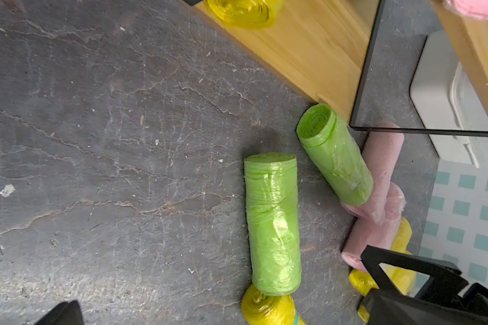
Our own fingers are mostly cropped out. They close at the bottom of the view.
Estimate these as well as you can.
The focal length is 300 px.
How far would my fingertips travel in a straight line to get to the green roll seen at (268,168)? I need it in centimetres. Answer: 20 centimetres
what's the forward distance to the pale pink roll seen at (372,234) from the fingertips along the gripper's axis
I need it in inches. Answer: 11 inches
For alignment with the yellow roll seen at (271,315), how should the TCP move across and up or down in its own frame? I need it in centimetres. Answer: right 5 centimetres, down 18 centimetres
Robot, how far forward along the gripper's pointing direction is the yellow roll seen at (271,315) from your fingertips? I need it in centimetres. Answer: 14 centimetres
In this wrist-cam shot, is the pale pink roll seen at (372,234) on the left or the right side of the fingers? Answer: right
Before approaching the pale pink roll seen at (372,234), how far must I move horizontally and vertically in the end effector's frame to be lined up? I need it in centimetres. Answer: right 22 centimetres, down 20 centimetres
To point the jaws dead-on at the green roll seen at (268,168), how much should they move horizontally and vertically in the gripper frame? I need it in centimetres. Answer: right 5 centimetres, down 5 centimetres
